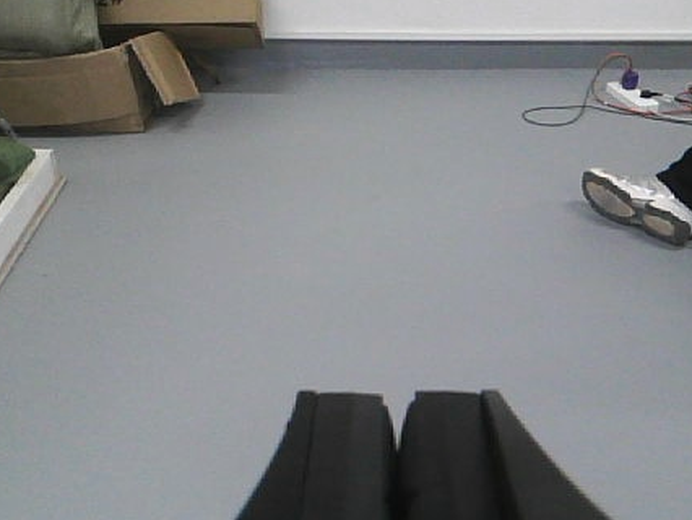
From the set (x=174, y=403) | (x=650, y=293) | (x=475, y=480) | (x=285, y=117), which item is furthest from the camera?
(x=285, y=117)

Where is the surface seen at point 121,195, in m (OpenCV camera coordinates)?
(-0.574, -0.166, 2.103)

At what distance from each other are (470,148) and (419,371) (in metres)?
1.008

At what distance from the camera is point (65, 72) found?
228.1 cm

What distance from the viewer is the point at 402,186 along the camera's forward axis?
213.3 centimetres

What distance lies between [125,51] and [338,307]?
112.2 centimetres

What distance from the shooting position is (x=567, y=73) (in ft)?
9.305

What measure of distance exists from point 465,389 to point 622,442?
0.903 feet

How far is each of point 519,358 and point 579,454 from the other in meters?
0.249

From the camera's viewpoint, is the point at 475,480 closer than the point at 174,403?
Yes

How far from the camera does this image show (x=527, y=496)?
10.0 centimetres

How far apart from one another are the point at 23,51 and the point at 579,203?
1.551 meters

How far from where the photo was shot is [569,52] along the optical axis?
2852 mm

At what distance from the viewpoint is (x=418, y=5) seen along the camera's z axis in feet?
9.105

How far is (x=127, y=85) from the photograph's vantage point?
235.3 centimetres

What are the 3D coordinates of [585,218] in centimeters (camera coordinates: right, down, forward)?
(59.5, -10.3, 196.9)

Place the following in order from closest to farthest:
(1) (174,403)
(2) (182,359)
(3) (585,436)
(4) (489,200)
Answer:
(3) (585,436) < (1) (174,403) < (2) (182,359) < (4) (489,200)

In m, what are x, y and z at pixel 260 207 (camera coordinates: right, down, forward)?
(-0.214, -0.134, 2.042)

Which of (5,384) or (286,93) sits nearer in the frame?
(5,384)

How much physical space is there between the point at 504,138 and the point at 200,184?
0.899 meters

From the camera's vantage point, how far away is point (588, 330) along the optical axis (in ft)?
5.212

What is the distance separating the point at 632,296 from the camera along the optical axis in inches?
66.39

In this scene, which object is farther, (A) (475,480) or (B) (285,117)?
(B) (285,117)
